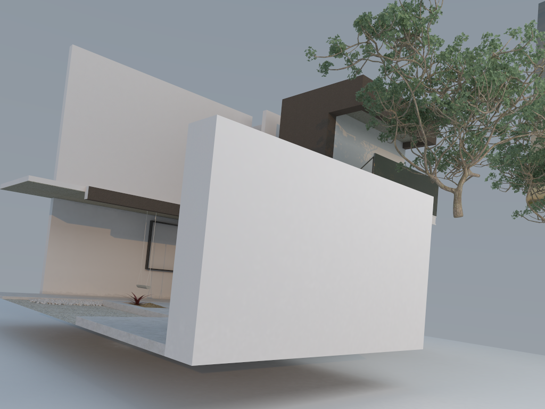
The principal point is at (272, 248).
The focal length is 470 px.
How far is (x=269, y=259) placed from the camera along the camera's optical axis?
4.95 metres

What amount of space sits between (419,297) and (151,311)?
14.6ft

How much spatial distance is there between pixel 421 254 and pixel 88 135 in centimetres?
830

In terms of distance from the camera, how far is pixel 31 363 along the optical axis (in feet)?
21.7

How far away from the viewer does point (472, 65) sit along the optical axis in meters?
8.13

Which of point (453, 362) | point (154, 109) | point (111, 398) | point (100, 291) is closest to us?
point (111, 398)

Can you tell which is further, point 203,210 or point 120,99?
point 120,99

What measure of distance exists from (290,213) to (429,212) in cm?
306

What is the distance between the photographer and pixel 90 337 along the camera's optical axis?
9.36m

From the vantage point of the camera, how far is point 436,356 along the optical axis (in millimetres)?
11318

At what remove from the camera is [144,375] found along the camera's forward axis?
6.53m

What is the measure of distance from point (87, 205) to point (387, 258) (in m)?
7.75

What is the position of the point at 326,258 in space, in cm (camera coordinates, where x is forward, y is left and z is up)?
(559, -64, -11)

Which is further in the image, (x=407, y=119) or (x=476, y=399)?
(x=407, y=119)

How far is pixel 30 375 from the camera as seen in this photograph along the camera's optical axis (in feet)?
19.6

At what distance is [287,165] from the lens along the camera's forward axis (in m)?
5.11

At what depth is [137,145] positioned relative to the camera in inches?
476

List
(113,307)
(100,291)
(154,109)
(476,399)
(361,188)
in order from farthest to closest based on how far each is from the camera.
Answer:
1. (154,109)
2. (100,291)
3. (113,307)
4. (476,399)
5. (361,188)

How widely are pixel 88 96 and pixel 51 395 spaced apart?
825cm

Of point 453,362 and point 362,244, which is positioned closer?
point 362,244

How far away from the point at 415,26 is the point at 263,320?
5.54 meters

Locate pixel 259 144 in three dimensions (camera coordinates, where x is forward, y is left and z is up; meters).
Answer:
(4.83, 0.13, 1.08)

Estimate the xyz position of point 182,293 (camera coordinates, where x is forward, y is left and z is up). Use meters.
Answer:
(4.55, 0.87, -0.43)
